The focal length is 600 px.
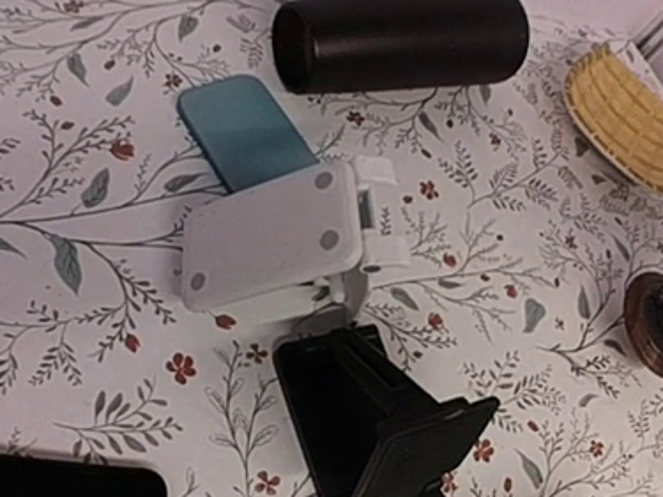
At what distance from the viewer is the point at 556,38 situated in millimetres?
667

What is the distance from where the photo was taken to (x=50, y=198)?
345mm

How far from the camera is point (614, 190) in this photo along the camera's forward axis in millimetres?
563

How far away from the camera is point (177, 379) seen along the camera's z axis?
12.73 inches

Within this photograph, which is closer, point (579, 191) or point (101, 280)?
point (101, 280)

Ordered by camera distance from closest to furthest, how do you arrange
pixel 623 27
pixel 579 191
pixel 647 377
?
pixel 647 377, pixel 579 191, pixel 623 27

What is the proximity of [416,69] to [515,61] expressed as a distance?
103mm

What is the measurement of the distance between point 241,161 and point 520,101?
1.022 ft

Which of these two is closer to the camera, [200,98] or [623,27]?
[200,98]

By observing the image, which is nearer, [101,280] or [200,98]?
[101,280]

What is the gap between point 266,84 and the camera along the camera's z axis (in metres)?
0.451

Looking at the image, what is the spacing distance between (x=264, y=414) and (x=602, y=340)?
28.8 cm

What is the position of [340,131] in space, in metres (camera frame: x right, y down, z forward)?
(0.006, -0.089, 0.457)

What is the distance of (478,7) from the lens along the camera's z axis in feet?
1.510

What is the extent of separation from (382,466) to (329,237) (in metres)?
0.113

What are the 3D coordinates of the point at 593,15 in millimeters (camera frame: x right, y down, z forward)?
(342, -313, 708)

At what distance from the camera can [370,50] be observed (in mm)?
426

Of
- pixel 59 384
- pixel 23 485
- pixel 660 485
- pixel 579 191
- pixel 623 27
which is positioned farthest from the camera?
pixel 623 27

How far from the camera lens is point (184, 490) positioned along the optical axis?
0.968 ft

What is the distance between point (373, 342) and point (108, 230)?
0.173 m

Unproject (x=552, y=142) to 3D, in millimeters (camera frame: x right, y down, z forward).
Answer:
(215, -105, 557)

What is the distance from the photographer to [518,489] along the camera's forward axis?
0.364 m

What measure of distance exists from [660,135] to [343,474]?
1.780ft
